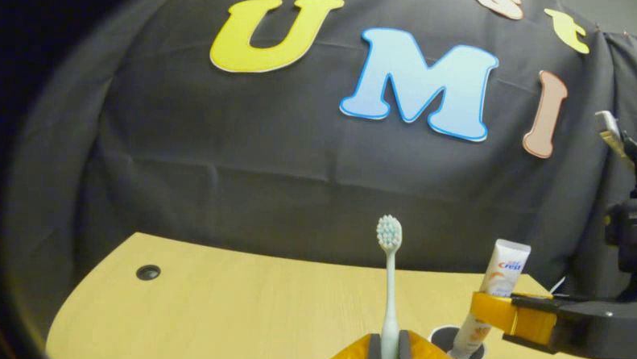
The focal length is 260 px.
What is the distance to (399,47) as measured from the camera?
25.21 inches

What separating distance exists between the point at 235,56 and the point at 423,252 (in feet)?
2.951

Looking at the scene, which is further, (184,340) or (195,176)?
(195,176)

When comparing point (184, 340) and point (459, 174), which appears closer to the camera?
point (184, 340)

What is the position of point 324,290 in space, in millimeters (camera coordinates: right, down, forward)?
(3, 280, 535)

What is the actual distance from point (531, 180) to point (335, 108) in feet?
2.313

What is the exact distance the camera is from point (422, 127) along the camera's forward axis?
0.678m

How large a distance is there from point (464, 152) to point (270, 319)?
0.716 metres

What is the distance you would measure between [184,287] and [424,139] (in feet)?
2.472

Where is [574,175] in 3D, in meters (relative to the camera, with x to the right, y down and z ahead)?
(0.960, -0.088, 0.632)

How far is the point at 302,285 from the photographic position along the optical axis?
54.5 centimetres

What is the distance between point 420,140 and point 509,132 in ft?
0.978

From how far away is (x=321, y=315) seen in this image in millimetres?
441

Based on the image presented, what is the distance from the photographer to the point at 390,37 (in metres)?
0.637

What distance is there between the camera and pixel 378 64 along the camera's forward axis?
2.139 feet

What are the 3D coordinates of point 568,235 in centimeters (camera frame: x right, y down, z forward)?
(103.0, 21.2, 66.9)

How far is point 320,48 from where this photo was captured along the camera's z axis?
2.129 ft

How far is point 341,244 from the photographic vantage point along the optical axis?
73.2 cm

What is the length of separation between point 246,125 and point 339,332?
0.609 m

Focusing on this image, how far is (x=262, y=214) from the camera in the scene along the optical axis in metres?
0.719
